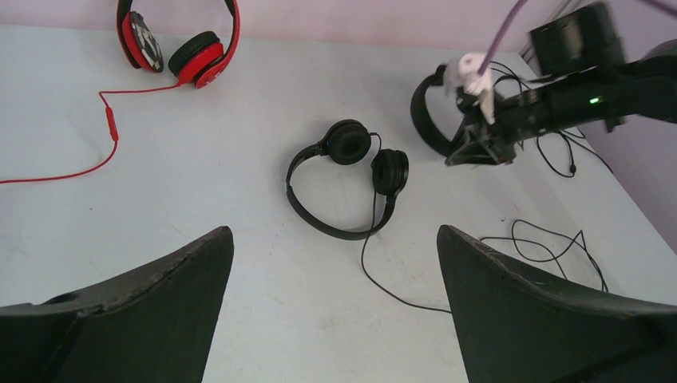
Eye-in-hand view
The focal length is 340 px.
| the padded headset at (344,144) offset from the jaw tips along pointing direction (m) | 0.296 |
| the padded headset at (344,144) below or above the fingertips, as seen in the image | above |
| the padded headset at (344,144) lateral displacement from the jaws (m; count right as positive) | +0.009 |
